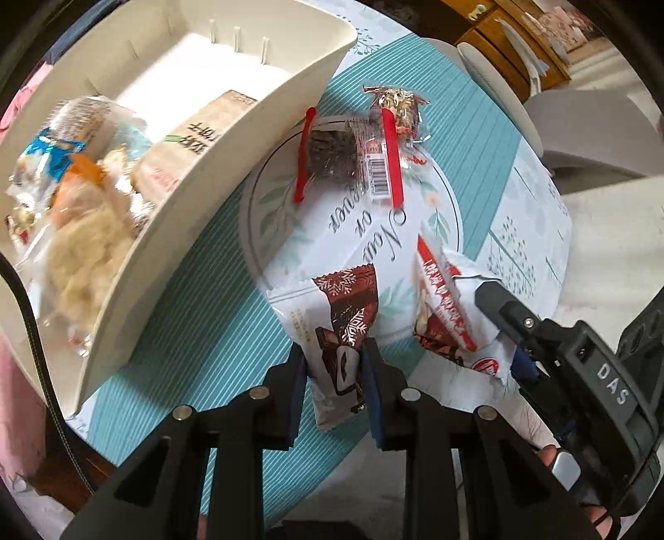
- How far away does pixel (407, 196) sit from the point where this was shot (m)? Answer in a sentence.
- Pixel (407, 196) appears at a camera distance of 0.216 metres.
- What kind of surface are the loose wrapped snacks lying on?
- A table with a patterned tablecloth
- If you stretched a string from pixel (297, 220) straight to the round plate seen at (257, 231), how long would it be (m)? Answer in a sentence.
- The direct distance between pixel (297, 220) and the round plate seen at (257, 231) works out to 0.032 metres.
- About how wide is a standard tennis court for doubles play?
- A doubles tennis court is about 11 metres (36 feet) wide.
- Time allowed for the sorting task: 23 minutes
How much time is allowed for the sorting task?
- 23 minutes
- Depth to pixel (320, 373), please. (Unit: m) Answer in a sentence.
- The camera is separated from pixel (320, 373) by 0.111 metres.
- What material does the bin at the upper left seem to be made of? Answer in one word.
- Plastic
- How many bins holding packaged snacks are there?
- One
